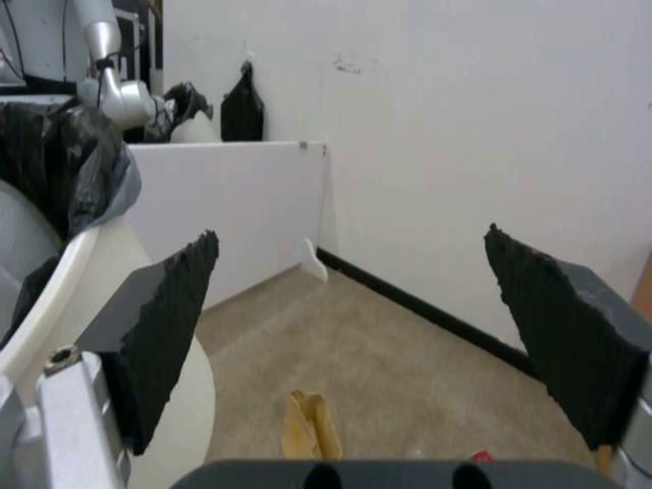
Question: please estimate depth for pixel (280, 363)
(in cm) Just the number.
Answer: 97.9

Question: Depth reading at pixel (101, 36) in cm? Just the number.
Answer: 87.9

Question: For my depth test, please say which of pixel (246, 358) and pixel (497, 206) is the farther object.
Answer: pixel (497, 206)

Question: For pixel (414, 95) and pixel (180, 327), how much farther from the camera is the first in cm? Just the number.
Answer: 114.3

Question: Compute the norm of the vector from pixel (280, 363) to pixel (497, 206). (in cm) Just the number.
Answer: 82.2

Question: From where this photo was taken, how far away is pixel (71, 24) in cm? Just the number.
Answer: 101.9

